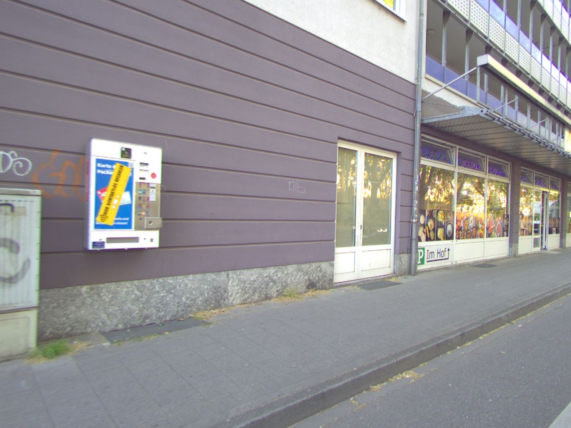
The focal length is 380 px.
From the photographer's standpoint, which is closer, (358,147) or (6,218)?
(6,218)

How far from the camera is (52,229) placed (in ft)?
12.2

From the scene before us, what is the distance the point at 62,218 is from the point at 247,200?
7.08 feet

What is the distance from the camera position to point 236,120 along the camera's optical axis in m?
5.00

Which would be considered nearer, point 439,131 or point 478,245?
point 439,131

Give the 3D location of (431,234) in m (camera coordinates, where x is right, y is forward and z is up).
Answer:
(3.39, 8.62, -0.47)

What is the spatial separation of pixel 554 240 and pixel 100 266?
675 inches

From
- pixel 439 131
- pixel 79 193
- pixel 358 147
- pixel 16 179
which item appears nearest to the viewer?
pixel 16 179

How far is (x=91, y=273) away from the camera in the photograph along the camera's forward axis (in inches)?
154

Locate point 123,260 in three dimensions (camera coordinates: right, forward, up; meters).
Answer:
(-1.72, 4.12, -0.48)

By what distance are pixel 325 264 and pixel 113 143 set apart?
3.64 m

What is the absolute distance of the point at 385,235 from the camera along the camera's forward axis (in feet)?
24.6

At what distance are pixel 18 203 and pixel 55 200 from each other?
1.57 feet

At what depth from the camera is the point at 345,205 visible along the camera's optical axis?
6.72m

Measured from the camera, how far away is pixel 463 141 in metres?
9.35

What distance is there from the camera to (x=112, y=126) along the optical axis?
13.3 ft

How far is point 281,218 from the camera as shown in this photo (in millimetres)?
5530

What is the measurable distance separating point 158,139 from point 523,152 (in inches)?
450

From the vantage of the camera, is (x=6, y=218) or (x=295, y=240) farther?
(x=295, y=240)

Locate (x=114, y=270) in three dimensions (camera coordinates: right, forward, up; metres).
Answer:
(-1.77, 4.05, -0.57)

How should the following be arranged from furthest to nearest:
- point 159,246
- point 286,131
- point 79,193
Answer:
point 286,131 → point 159,246 → point 79,193

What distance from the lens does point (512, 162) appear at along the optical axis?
472 inches

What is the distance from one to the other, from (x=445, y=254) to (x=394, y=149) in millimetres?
3184
